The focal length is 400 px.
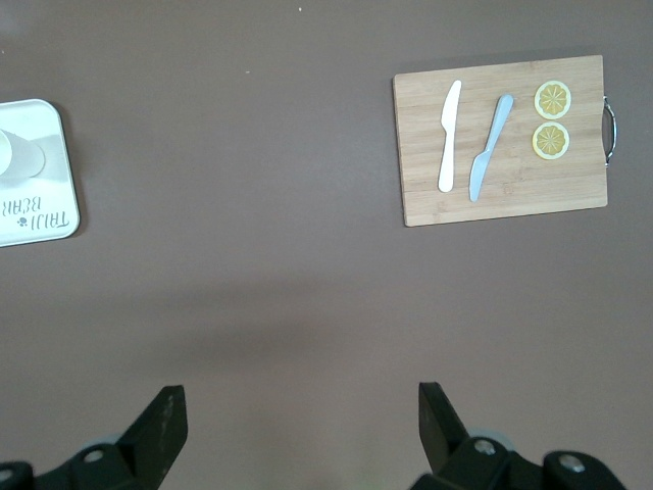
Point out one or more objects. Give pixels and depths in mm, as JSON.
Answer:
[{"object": "wooden cutting board", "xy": [500, 139], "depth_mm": 626}, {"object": "white knife", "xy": [449, 136], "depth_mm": 622}]

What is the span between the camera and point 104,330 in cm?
65.6

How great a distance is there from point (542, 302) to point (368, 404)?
0.34 metres

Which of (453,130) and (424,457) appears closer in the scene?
(453,130)

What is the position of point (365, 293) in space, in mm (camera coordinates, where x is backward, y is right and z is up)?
(-654, 61, -77)

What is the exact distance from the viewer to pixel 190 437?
67.3 cm

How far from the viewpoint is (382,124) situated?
0.63 meters

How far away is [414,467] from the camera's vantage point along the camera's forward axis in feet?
2.24

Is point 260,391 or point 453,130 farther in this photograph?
point 260,391

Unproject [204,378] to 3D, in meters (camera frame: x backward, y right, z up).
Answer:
(-0.664, -0.210, -0.222)

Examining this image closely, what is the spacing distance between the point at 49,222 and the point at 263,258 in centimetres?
35.2

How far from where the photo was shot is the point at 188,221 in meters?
0.64

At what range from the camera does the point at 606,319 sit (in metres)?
0.66

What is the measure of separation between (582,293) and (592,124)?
0.28m

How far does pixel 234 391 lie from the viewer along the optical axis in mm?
667

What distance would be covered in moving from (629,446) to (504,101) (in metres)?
0.63

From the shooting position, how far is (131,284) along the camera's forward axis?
25.56 inches
